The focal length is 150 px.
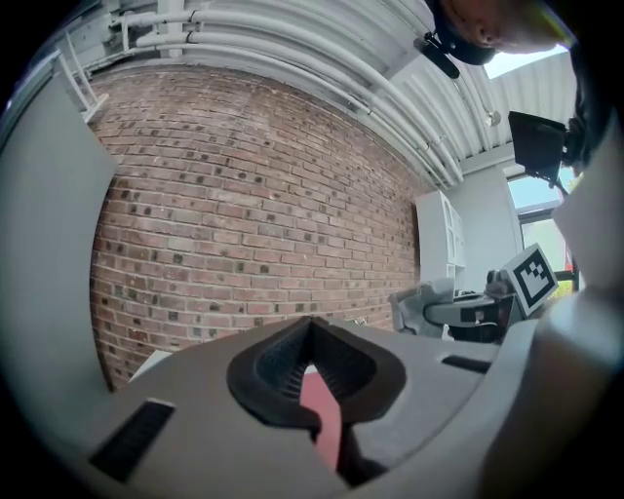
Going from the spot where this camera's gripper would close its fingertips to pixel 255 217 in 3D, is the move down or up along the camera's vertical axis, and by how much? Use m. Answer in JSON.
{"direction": "up", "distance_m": 0.184}

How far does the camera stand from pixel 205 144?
1.757 feet

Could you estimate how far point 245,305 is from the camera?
57.2 centimetres

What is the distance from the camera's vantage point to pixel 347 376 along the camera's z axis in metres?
0.066

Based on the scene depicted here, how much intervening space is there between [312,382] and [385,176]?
150.7 centimetres

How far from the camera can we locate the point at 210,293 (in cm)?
51.3

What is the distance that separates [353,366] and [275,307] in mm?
632

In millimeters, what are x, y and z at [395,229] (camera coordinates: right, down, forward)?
(714, -145, 1125)

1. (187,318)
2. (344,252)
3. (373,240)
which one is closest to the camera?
(187,318)

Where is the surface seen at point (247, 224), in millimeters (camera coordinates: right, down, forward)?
(-276, -97, 611)

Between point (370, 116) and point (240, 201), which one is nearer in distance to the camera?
point (240, 201)

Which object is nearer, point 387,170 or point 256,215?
point 256,215

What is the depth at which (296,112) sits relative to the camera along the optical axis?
803 millimetres

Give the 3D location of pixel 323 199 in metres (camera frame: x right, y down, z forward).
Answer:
(0.074, -0.272, 0.812)

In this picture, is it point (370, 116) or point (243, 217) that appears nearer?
point (243, 217)

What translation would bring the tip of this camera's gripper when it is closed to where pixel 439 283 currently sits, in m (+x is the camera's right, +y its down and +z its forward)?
(0.189, 0.002, 0.068)

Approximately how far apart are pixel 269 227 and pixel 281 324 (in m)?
0.602

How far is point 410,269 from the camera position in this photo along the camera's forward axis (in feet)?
3.913

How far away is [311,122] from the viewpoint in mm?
848

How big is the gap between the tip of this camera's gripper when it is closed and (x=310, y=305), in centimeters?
64.7

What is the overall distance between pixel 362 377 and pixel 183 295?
680 millimetres

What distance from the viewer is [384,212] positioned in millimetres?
1073

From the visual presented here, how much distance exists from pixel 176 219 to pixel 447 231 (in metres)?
1.790

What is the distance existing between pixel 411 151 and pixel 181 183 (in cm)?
211.7

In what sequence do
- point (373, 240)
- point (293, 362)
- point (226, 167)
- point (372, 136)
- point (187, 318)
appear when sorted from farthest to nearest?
1. point (372, 136)
2. point (373, 240)
3. point (226, 167)
4. point (187, 318)
5. point (293, 362)

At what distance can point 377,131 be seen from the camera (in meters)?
1.211

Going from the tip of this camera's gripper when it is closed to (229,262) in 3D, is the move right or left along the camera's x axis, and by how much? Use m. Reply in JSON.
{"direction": "left", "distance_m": 0.342}
